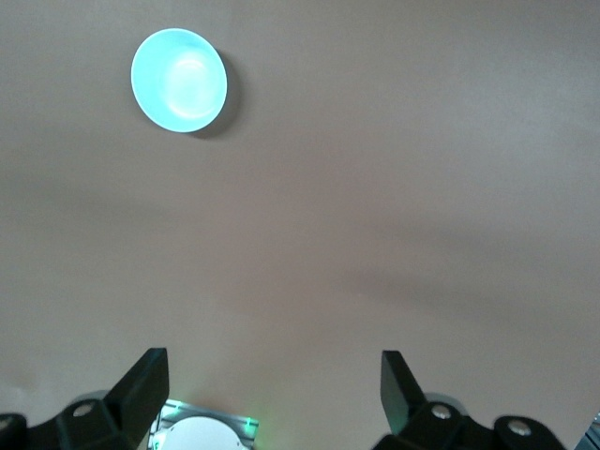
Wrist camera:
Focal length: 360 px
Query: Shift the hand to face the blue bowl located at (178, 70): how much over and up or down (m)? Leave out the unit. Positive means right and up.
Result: -0.151, +0.229
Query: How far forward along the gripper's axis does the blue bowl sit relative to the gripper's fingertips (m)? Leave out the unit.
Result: 0.346
